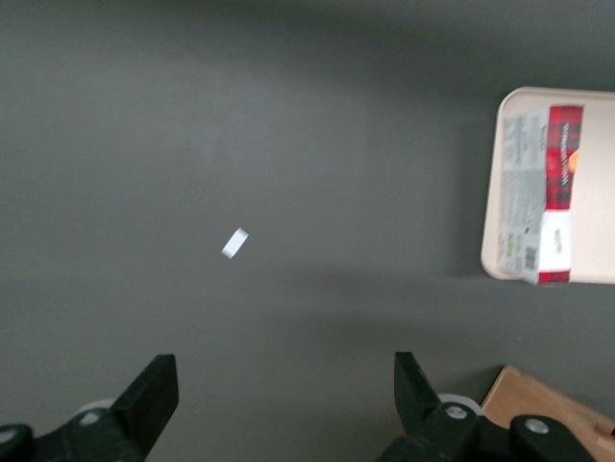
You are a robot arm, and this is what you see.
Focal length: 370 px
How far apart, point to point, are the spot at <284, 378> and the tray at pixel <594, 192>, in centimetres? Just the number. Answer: 53.0
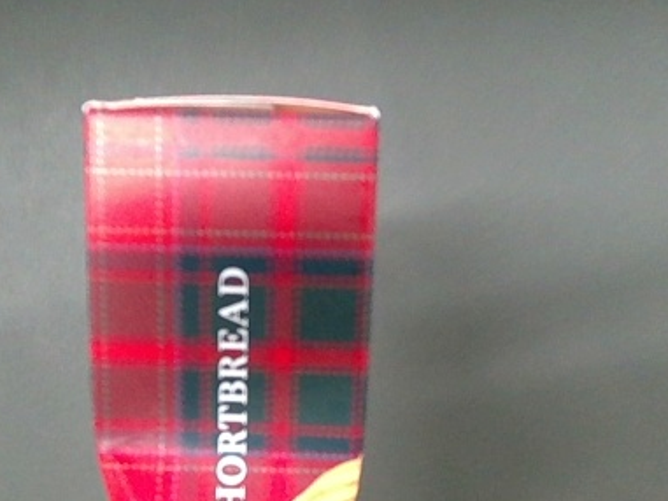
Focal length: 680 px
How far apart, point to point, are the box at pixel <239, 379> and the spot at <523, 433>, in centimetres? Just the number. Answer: 32.5
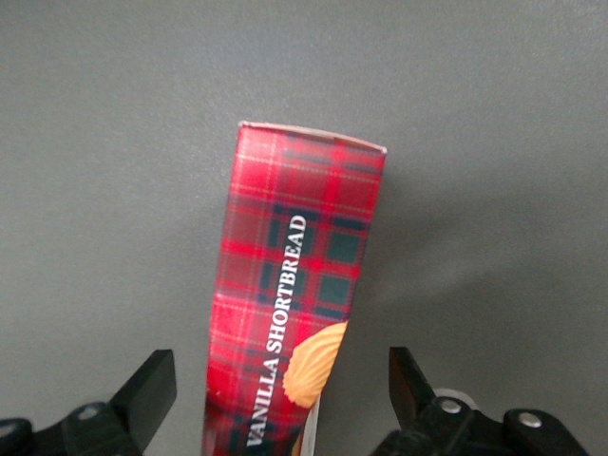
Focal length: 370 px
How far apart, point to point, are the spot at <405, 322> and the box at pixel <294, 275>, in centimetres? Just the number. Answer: 12.8
